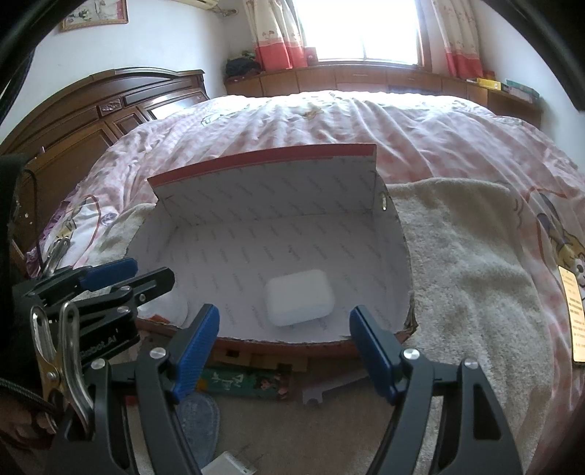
- Ignore everything else; how wide is the white charger at <297, 297>?
- Best guess: 5.5 cm.
- How far off is the white charger at <297, 297> from whoever took this picture?
- Estimated at 17.5 cm.
